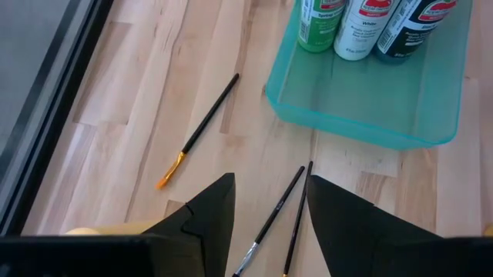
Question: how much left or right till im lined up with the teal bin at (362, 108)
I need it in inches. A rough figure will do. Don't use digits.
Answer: Five inches to the right

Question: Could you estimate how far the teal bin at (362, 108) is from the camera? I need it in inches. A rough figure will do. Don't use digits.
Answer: Twelve inches

